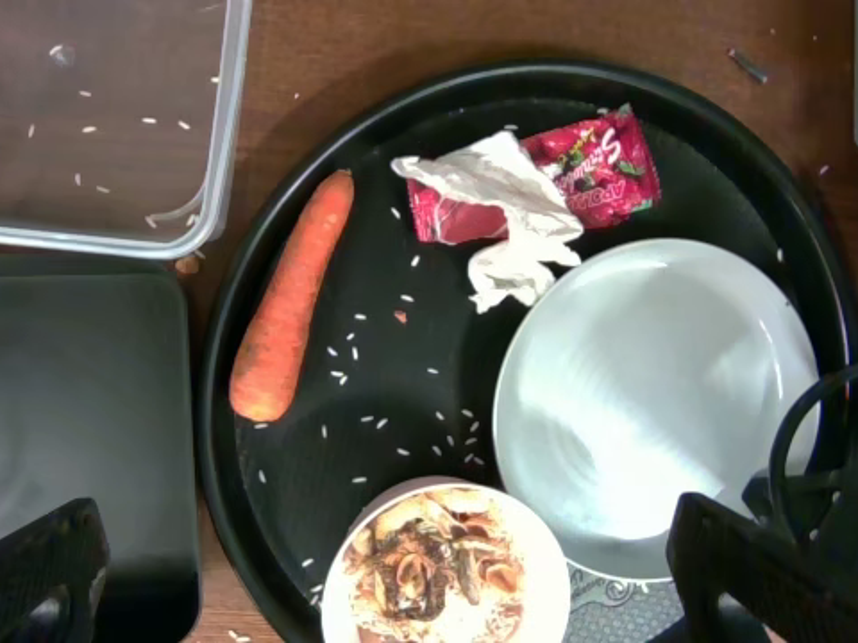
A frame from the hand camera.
1. does the gripper need to shift left to line up with the plate near (x=660, y=393)
A. Yes B. No
B
2. How far forward is the plate near (x=660, y=393), measured from the fingertips along where the gripper points?
A. 14.5 centimeters B. 42.5 centimeters C. 20.7 centimeters D. 29.7 centimeters
C
3. How far forward, along the gripper's axis, is the round tray near (x=376, y=233) from the tips of the jaws?
A. 35.2 centimeters B. 22.2 centimeters C. 14.0 centimeters
B
4. Give me the side offset to the round tray near (x=376, y=233), measured from the fingertips.
left: 0.9 centimeters
